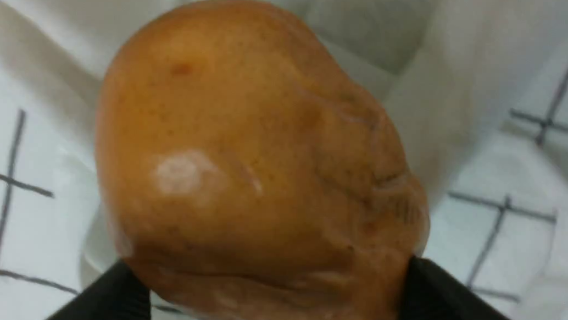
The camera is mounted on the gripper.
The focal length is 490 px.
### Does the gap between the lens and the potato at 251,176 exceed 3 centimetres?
Yes

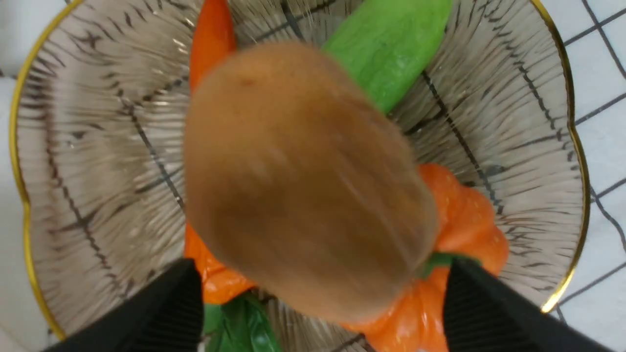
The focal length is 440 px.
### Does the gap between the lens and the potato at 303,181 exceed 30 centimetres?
No

